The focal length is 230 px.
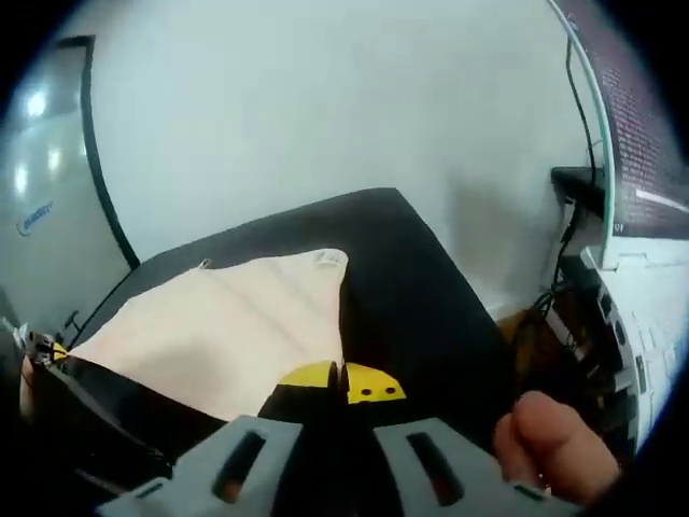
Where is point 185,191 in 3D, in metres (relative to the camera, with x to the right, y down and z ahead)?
(-0.571, -0.241, 0.650)

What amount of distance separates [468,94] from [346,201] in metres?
0.52

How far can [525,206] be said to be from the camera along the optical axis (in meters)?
0.66

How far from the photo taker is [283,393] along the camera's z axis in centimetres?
7.8

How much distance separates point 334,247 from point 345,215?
140 mm

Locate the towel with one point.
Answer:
(215, 322)

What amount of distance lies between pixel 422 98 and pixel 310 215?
47.1 centimetres

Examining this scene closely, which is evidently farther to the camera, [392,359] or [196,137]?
[196,137]

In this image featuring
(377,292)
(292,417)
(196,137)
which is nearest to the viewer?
(292,417)

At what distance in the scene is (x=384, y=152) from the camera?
1.976 ft

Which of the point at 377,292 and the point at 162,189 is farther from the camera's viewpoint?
the point at 162,189

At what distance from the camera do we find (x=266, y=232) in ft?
1.83

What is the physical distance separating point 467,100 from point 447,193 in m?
0.32

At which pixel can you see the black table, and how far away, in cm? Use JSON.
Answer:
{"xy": [420, 291], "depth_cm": 25.2}

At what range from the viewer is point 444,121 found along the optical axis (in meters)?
0.53

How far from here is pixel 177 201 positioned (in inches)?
26.36

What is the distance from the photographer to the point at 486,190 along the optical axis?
646 mm

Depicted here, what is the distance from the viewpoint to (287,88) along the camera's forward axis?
498mm

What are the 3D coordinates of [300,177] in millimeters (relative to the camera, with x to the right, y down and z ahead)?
(-129, -243, 646)
